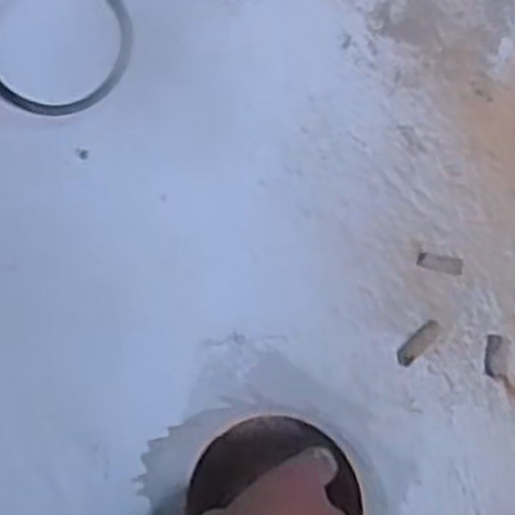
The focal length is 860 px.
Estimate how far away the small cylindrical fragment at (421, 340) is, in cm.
51.0
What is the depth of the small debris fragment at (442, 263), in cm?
51.8
